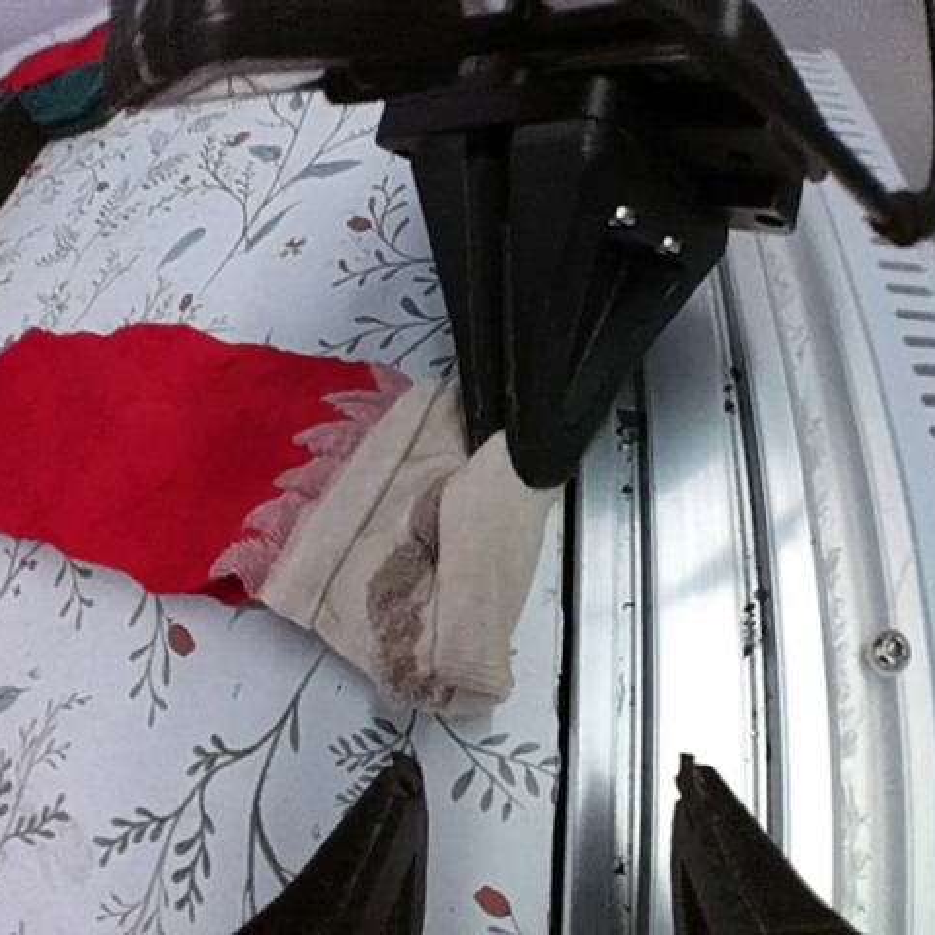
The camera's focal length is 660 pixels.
Q: How far must the jaws travel forward to reach the level of the floral cloth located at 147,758? Give it in centimetres. Leave out the unit.
A: 3.0
Q: How far must the jaws travel forward to reach the level of the red knit located at 125,448? Give it in centimetres. Leave out the unit.
A: 8.2
Q: Relative to the hand, does the red knit located at 125,448 fall on the left or right?
A: left
Q: What is the vertical displacement of the floral cloth from the gripper axis in the gripper frame? Give it in centimetres.
A: down by 4.3
